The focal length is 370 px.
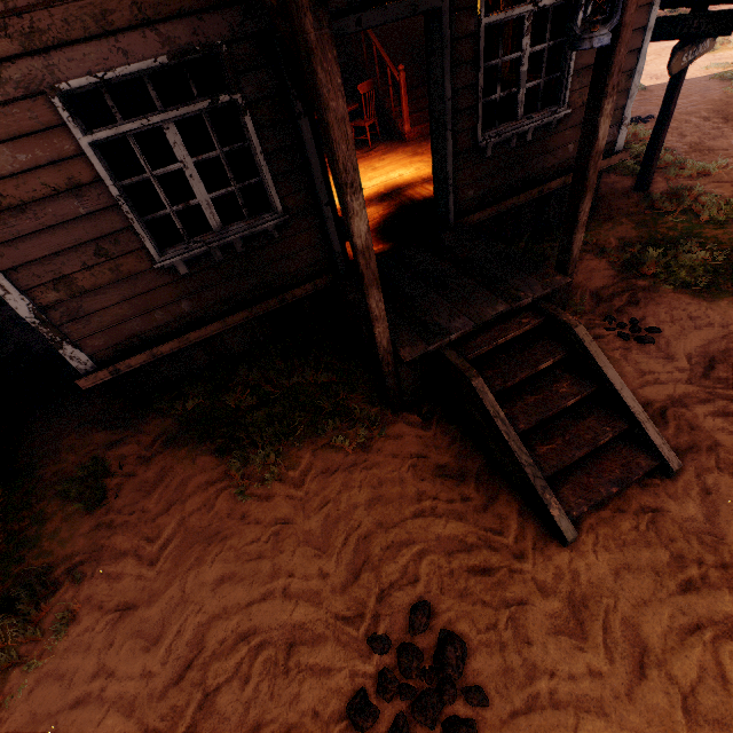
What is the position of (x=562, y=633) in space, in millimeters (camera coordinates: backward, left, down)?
(-2609, -1398, 1904)

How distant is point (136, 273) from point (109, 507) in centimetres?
242

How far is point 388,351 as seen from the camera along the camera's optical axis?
340 cm

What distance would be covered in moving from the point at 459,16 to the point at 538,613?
5475 mm

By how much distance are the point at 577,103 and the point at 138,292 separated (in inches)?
236

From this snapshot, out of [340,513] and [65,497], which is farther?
[65,497]

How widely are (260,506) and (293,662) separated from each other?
4.01ft

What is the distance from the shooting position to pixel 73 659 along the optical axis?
2820 millimetres

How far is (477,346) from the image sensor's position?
3.55 meters

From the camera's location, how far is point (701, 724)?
220cm

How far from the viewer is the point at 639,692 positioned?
2326 mm

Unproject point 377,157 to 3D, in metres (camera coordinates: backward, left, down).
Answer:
(-7.88, -0.23, -4.49)

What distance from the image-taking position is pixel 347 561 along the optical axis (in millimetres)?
3080

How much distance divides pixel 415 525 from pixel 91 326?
388 cm

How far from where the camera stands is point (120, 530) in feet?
11.5

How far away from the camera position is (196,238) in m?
3.88

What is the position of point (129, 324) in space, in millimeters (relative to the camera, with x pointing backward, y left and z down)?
(-4066, 2624, -464)

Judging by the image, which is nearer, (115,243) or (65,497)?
(115,243)

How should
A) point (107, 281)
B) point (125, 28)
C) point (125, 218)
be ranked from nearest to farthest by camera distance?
point (125, 28), point (125, 218), point (107, 281)

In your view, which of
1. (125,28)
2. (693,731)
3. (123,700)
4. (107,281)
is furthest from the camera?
(107,281)

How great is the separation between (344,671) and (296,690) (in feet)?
1.14

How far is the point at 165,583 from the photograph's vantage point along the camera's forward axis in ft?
10.2
